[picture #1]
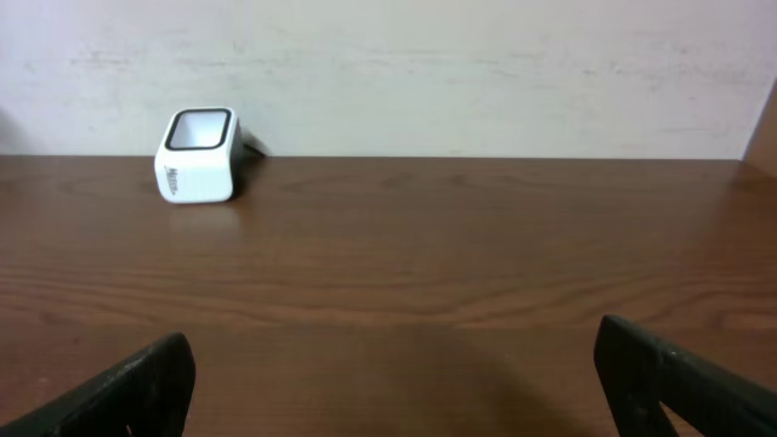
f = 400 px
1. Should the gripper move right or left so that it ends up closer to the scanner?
left
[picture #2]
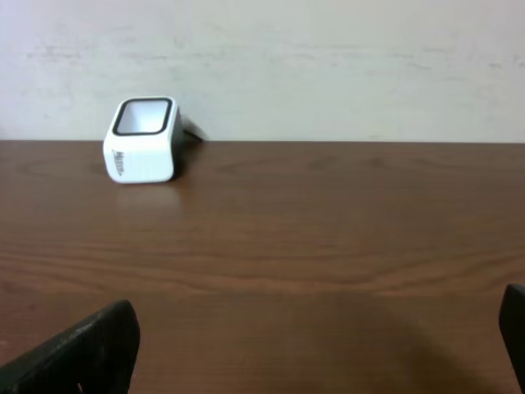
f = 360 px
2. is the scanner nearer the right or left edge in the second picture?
left
